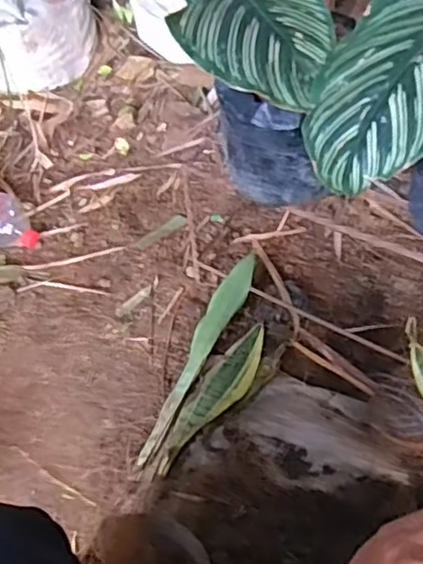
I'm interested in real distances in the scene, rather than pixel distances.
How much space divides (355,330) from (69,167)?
63.8 centimetres

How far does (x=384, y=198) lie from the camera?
42.04 inches

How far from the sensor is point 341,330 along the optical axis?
0.94 m

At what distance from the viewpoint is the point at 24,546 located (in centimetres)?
37.6

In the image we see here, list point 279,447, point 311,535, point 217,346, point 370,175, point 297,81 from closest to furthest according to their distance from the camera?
point 370,175 → point 297,81 → point 311,535 → point 279,447 → point 217,346

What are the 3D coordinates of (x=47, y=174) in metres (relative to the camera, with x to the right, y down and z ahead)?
(-0.319, -0.209, 1.209)

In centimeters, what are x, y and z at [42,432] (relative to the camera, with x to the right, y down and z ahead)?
(-24.8, 22.0, 89.8)

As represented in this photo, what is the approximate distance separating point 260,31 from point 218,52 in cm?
3.7

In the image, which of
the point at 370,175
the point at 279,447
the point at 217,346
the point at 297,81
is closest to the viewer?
the point at 370,175

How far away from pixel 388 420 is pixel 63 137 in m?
0.83

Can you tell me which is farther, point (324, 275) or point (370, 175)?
point (324, 275)

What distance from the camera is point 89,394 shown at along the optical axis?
0.93 metres

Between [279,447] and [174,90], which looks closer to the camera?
[279,447]

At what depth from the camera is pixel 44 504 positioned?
824mm

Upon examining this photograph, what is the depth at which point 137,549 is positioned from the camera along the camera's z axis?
0.65 meters

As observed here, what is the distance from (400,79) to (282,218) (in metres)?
0.64

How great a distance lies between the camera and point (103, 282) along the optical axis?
3.445ft

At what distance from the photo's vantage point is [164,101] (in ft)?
4.20

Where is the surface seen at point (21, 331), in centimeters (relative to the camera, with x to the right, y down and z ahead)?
(-30.9, 8.1, 100.2)

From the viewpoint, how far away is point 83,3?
1.30 m

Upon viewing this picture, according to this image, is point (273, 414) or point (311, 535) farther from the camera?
point (273, 414)

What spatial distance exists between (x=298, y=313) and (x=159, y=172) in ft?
1.36

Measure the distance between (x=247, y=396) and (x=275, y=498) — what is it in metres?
0.15
